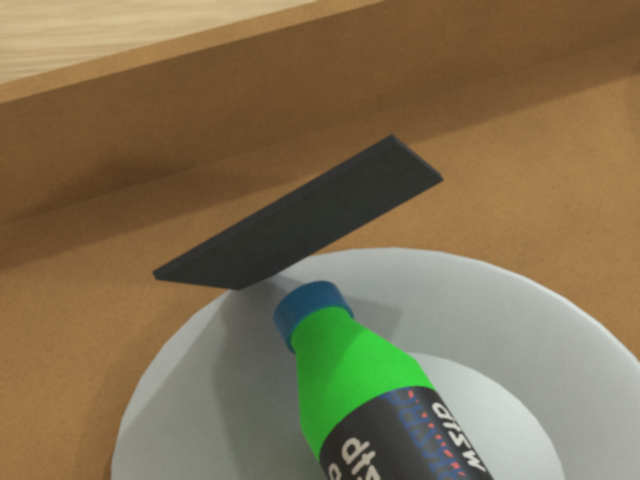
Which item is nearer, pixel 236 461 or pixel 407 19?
pixel 236 461

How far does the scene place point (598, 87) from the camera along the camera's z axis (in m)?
0.64

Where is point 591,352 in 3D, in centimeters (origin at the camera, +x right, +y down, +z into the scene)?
(11.4, 4.7, 50.2)

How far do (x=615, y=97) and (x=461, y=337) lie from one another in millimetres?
192

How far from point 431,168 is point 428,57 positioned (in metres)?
0.14

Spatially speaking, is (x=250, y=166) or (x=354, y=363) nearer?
(x=354, y=363)

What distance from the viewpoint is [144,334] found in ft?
1.70

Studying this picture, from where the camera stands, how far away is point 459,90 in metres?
0.63

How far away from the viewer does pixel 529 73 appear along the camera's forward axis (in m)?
0.64

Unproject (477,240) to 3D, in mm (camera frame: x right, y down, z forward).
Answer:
(74, 0, 561)

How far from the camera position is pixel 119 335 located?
1.698 feet

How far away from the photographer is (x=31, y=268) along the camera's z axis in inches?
21.29

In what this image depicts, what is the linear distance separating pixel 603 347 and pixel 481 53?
0.19 m

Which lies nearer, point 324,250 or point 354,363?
point 354,363

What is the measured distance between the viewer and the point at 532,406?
49.4cm

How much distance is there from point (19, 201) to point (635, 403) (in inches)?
11.31

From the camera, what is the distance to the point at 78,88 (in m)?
0.52
